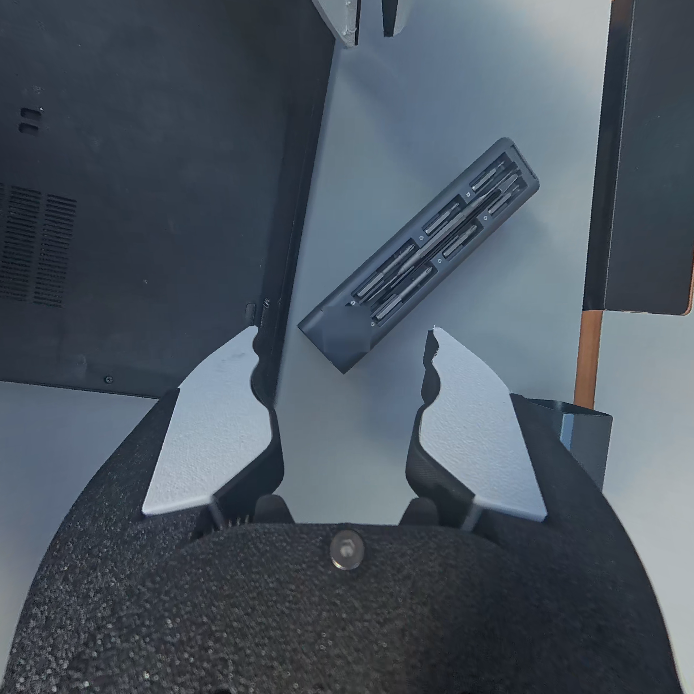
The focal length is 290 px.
What's the depth to the spot at (382, 188) in meters?
Answer: It's 0.200 meters away.
What's the depth to the spot at (441, 235) in meters?
Answer: It's 0.169 meters away.
What's the depth to the spot at (452, 334) in meters?
Answer: It's 0.218 meters away.
What's the depth to the spot at (403, 78) in meters?
Answer: It's 0.198 meters away.
What's the depth to the spot at (189, 264) in meters?
Answer: It's 0.169 meters away.
What's the depth to the spot at (95, 81) in meters?
Answer: It's 0.154 meters away.
From the spot at (452, 334), how far is the spot at (441, 235) in meters?
Answer: Somewhere around 0.078 meters.
For this image, determine the depth of the spot at (231, 464). Report lengths in meters.
Answer: Roughly 0.067 meters from the viewpoint.
